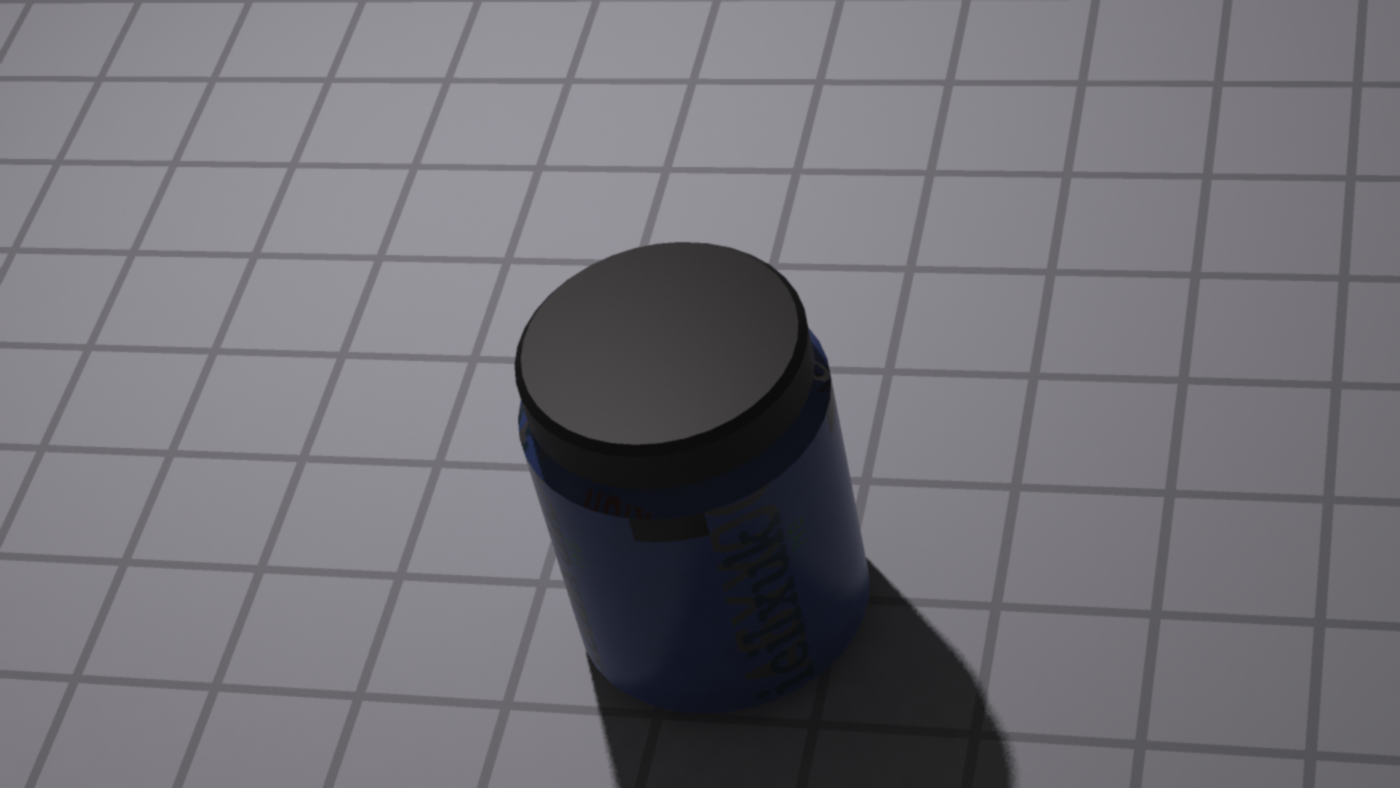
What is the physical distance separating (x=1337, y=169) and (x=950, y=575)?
6.98 inches

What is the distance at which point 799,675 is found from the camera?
70.5 cm

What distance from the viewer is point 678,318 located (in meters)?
0.670

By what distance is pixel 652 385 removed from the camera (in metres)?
0.656

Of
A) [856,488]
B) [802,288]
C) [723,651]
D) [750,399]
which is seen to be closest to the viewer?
[750,399]

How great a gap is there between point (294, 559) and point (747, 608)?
152 mm

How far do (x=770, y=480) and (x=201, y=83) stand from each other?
341mm

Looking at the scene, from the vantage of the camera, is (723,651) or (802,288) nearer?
(723,651)

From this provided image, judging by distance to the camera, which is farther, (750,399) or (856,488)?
(856,488)

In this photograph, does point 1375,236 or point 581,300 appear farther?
point 1375,236

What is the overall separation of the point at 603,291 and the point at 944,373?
0.446 ft

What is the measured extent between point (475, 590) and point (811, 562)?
0.112 metres

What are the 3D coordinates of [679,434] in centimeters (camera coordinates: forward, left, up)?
(64.4, 0.5, -0.9)

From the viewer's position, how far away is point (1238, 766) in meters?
0.678

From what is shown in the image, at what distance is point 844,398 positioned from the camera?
78.1cm

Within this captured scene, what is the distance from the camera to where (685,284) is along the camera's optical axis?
67.7 cm

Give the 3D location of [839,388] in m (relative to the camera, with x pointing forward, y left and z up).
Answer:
(0.784, -0.038, 0.002)

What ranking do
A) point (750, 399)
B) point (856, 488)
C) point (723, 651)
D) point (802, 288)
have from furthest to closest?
point (802, 288) > point (856, 488) > point (723, 651) > point (750, 399)

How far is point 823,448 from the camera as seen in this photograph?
671mm

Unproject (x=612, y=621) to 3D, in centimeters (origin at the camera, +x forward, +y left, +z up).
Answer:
(69.3, 2.1, -5.5)

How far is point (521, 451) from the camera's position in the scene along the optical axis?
2.584 feet

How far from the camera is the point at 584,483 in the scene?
66.1 cm

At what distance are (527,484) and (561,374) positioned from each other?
12.0 cm
